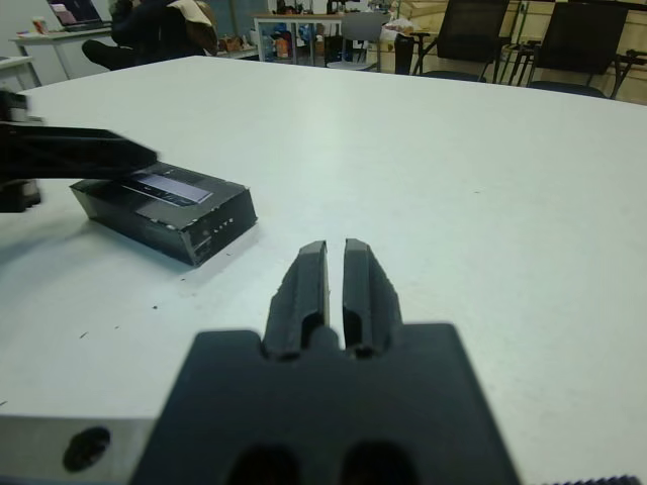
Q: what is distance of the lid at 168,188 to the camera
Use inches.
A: It's roughly 7.5 in from the lens.
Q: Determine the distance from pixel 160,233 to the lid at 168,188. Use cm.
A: Estimated: 3.7 cm.
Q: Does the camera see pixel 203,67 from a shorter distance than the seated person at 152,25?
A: Yes
